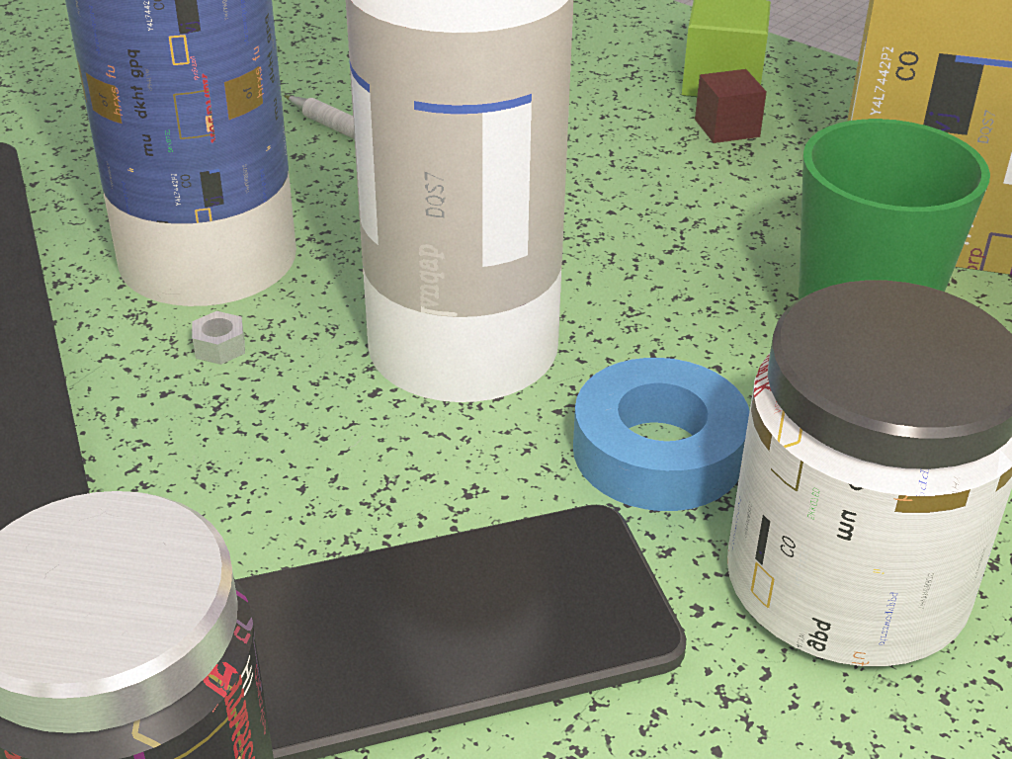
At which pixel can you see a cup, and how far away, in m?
(887,177), 0.535 m

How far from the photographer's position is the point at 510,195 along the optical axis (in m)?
0.48

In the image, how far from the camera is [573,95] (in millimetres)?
724

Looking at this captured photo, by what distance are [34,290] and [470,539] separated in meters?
0.22

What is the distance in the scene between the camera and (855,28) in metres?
2.30

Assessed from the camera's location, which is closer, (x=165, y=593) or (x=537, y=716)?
(x=165, y=593)

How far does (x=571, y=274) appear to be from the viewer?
59.7cm

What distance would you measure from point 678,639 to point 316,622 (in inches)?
4.40

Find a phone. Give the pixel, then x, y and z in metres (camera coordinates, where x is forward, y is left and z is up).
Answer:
(456, 630), at (0.432, 0.015, -0.077)

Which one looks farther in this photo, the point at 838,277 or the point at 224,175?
the point at 224,175

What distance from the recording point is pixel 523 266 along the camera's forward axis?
1.640 ft

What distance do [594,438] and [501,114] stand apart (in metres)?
0.12

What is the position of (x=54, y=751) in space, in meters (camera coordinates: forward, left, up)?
(0.285, 0.092, -0.076)

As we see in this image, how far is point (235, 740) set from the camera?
31.0 cm

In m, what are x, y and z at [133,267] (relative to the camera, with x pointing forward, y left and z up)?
(0.574, 0.153, 0.046)

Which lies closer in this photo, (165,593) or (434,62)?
(165,593)

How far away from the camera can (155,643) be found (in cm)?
28.4

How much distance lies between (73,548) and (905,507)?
0.716 ft

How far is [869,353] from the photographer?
39.7 centimetres
